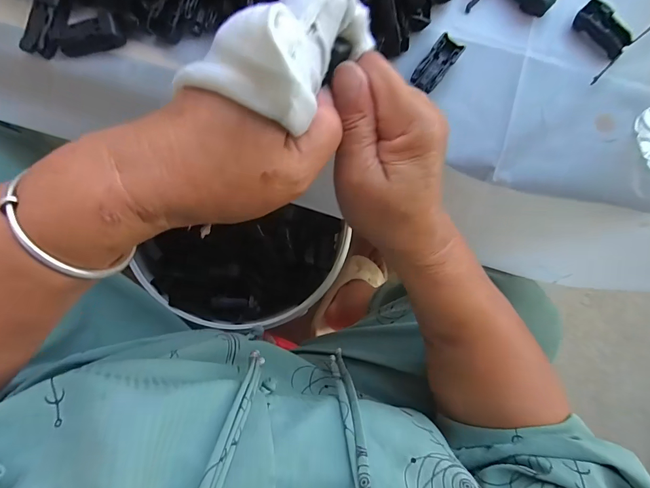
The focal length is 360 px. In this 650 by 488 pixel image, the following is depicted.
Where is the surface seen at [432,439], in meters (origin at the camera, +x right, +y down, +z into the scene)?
(0.066, 0.121, 0.223)

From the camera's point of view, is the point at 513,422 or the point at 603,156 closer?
the point at 513,422

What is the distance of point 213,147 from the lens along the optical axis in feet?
0.467

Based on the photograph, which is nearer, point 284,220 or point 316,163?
point 316,163

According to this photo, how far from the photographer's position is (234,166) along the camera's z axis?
0.145m

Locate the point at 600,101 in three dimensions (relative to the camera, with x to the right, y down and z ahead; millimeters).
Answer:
(218, -113, 295)

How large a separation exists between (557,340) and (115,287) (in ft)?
1.413

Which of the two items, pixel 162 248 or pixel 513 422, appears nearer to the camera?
pixel 513 422

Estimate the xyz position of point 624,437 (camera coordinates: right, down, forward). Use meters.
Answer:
(0.662, 0.428, 0.808)

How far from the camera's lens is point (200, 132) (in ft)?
0.469

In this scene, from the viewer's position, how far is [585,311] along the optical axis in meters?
0.852

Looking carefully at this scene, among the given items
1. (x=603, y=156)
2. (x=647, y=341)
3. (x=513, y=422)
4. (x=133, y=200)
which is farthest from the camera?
(x=647, y=341)

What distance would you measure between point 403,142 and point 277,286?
31.8cm

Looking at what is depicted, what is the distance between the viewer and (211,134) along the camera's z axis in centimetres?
14.2

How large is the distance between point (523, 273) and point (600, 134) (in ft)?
0.407

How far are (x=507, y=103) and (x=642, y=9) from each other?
5.46 inches

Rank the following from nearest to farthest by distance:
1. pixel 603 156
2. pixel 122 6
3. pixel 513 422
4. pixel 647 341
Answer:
pixel 513 422
pixel 122 6
pixel 603 156
pixel 647 341

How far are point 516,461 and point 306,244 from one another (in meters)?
0.312

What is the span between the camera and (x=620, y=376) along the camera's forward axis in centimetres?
83.3

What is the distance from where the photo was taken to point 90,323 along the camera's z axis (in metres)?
0.352

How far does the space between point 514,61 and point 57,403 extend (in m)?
0.373

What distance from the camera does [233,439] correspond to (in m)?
0.180

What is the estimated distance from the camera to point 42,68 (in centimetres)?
27.7
